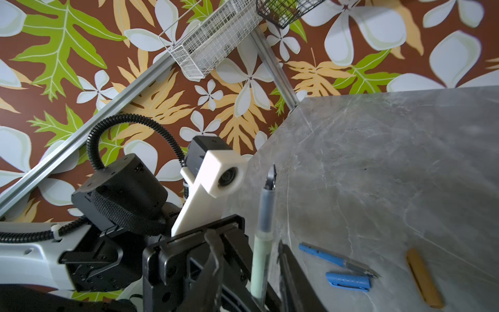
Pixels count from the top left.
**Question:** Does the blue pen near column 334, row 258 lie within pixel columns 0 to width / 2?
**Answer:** no

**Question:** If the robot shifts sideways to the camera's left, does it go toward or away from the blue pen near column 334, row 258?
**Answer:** away from

